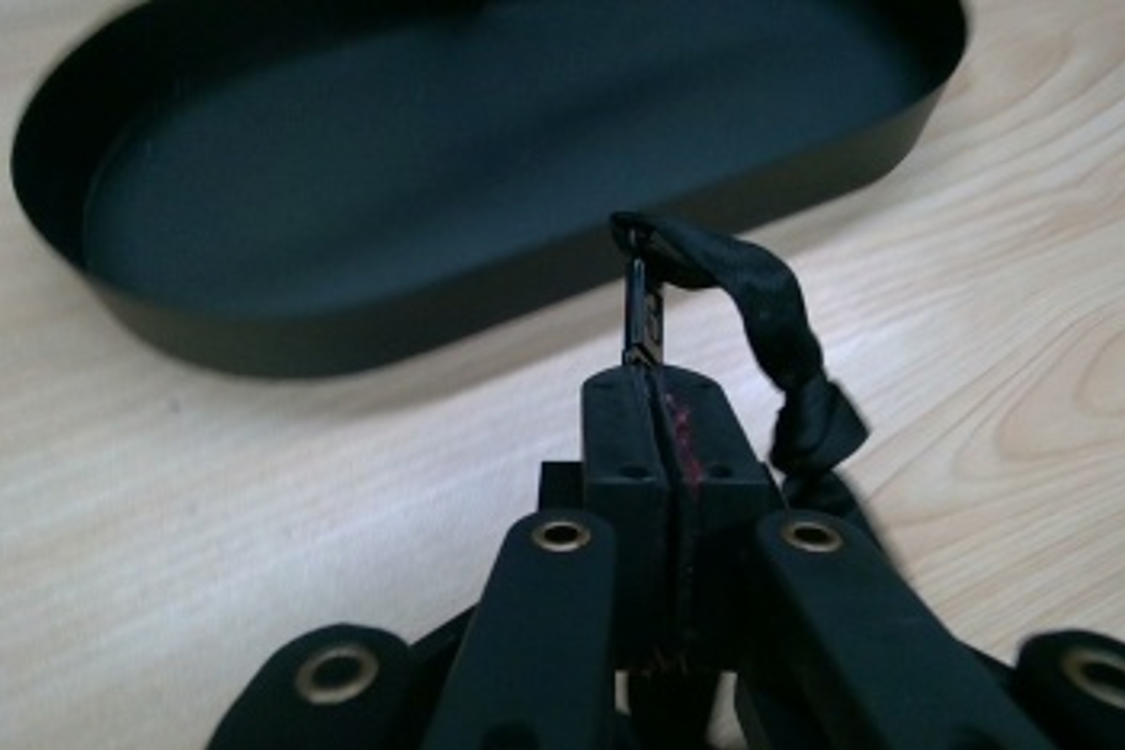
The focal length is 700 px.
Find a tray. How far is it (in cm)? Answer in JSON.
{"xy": [299, 328], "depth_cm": 16.3}
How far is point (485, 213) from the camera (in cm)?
21.4
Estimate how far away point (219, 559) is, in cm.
16.0
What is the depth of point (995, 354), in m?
0.193
